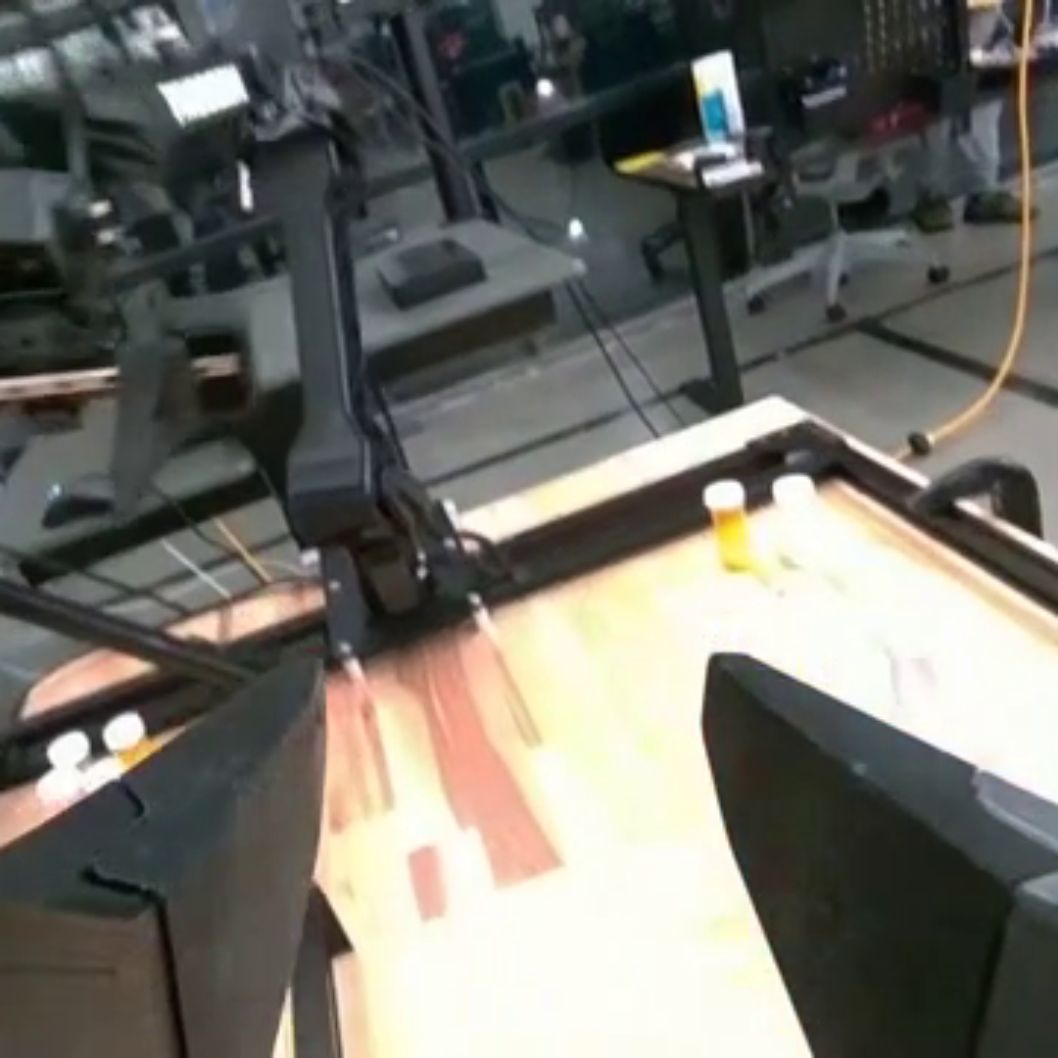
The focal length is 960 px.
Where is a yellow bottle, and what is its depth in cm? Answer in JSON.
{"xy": [724, 498], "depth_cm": 68.7}
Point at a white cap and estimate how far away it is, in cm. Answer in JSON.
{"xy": [121, 733], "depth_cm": 65.4}
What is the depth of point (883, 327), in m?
3.18
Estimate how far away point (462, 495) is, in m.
2.98
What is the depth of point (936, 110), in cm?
223.2
